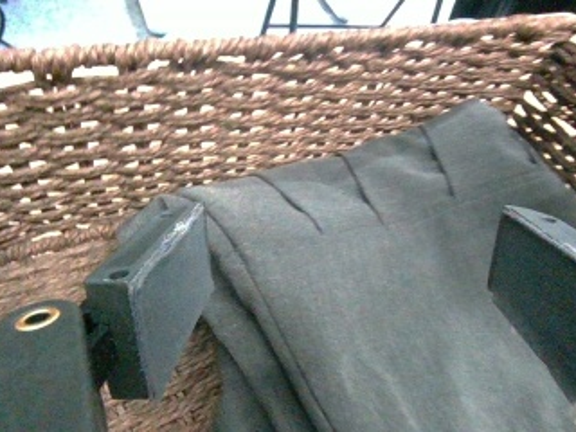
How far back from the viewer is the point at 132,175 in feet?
0.671

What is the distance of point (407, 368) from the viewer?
6.41 inches

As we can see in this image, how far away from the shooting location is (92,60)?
0.149m

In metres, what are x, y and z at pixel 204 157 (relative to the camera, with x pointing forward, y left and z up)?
(0.215, 0.045, 0.032)

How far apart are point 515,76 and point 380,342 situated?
215mm

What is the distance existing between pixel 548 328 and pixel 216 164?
0.598ft

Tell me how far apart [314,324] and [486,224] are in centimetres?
12.0

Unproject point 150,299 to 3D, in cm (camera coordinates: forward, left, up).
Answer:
(7.1, 2.4, -1.5)

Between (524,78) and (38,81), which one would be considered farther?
(524,78)

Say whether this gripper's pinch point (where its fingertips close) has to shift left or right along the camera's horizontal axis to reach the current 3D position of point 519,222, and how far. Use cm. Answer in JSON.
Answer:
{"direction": "right", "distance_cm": 3.6}

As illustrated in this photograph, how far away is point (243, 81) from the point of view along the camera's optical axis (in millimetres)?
184

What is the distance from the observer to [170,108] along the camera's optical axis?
0.590ft

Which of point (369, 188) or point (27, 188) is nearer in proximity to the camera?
point (27, 188)

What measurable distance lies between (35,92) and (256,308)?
11.5cm

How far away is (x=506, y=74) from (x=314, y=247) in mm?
193

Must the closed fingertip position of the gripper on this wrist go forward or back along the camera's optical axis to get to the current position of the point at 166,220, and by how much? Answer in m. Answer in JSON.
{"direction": "back", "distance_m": 0.024}

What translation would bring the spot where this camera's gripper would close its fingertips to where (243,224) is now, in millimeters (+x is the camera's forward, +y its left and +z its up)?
(55, 36, 4)

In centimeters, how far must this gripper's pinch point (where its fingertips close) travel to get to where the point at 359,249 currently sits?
7.8

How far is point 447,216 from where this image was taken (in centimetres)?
21.1

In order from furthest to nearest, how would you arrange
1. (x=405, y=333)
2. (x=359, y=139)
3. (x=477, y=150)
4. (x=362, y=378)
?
(x=359, y=139) > (x=477, y=150) > (x=405, y=333) > (x=362, y=378)

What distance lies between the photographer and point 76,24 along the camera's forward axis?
1.361 m

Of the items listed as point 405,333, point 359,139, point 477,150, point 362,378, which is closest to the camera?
point 362,378

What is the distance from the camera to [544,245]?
7.8 centimetres

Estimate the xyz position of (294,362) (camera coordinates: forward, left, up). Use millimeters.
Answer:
(139, -2, -52)

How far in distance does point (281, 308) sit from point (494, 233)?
130 mm

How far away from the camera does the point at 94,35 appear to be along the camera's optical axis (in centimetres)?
134.1

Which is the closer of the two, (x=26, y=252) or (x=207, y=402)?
(x=207, y=402)
